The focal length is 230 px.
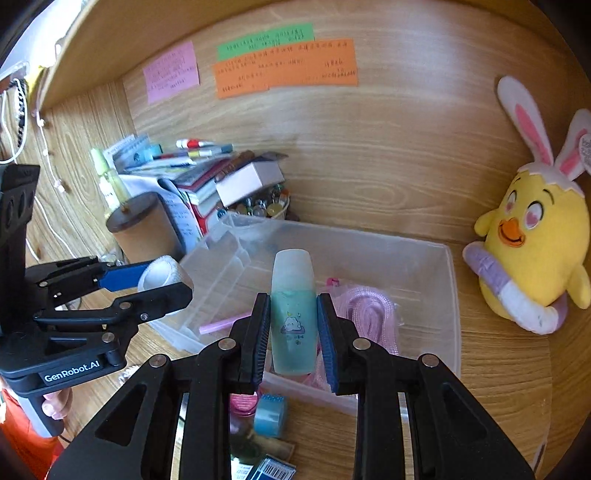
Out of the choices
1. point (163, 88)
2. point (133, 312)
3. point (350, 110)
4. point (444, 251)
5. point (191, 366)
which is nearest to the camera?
point (191, 366)

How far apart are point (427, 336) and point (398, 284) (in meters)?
0.072

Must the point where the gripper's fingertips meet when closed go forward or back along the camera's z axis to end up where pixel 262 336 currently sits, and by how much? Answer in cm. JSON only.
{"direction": "back", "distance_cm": 4.0}

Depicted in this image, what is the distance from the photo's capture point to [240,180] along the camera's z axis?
28.7cm

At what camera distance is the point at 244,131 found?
317 mm

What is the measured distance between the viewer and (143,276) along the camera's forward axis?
0.144 meters

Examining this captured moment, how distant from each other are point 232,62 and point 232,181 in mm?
182

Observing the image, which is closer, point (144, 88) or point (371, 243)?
point (371, 243)

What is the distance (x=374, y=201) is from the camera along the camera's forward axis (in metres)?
0.310

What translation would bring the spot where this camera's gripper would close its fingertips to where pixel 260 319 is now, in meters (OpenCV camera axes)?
(-0.015, -0.004, -0.034)

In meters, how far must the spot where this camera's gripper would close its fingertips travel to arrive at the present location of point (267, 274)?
0.167

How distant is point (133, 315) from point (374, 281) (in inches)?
9.36

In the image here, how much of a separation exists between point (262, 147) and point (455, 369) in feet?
1.163

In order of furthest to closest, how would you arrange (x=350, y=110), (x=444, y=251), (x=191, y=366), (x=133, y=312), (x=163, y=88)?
(x=163, y=88) > (x=350, y=110) > (x=444, y=251) > (x=133, y=312) > (x=191, y=366)

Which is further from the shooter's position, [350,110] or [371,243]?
[350,110]

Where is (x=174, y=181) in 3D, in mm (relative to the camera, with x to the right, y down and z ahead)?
(-157, -85, 269)

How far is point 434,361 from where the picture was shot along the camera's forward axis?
0.063 m

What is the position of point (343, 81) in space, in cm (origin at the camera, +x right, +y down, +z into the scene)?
(6.4, -19.9, 22.0)

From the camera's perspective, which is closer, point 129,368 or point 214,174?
point 129,368

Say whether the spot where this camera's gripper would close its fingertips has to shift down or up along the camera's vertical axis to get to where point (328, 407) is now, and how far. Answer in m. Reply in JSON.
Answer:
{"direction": "down", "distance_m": 0.106}

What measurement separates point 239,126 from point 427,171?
28.0 cm

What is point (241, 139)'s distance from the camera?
1.075 feet

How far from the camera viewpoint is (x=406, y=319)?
0.215 m

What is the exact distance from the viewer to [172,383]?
6.2 centimetres

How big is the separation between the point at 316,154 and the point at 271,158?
64mm

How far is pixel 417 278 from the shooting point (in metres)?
0.225

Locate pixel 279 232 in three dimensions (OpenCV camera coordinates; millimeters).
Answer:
(-13, -15, 260)
